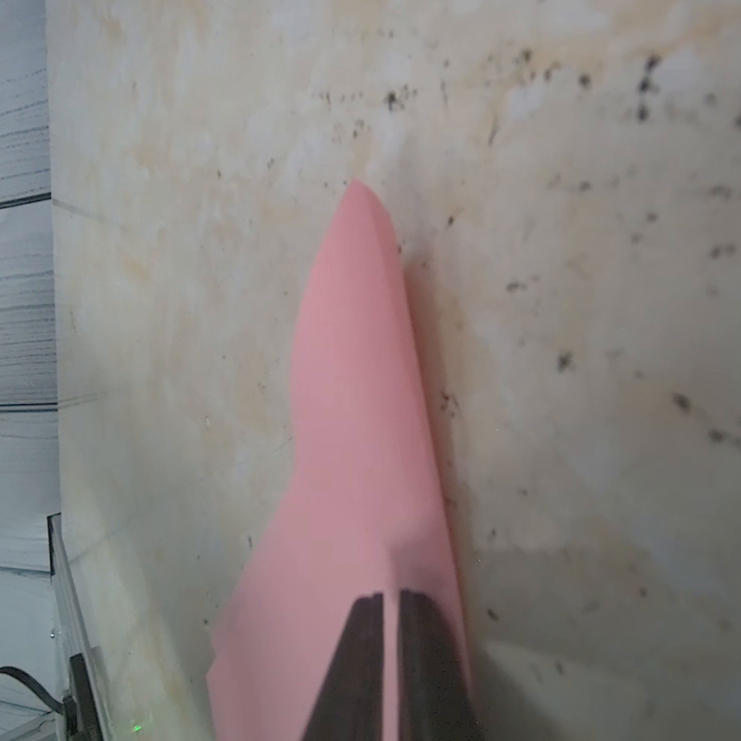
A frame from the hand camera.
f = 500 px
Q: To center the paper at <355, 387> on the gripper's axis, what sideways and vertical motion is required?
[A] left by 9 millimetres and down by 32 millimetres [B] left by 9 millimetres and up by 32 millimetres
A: B
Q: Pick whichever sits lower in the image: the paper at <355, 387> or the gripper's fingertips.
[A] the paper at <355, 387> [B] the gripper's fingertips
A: B
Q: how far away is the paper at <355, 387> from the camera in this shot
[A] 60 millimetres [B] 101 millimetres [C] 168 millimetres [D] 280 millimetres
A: B
